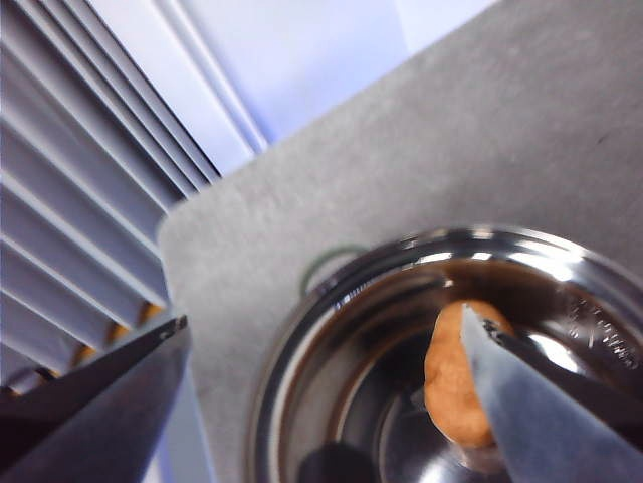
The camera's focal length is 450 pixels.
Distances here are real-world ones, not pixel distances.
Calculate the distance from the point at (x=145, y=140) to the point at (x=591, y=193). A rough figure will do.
1.20 m
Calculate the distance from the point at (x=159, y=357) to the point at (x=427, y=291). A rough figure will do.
0.23 m
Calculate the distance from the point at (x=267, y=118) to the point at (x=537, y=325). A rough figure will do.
1.23 m
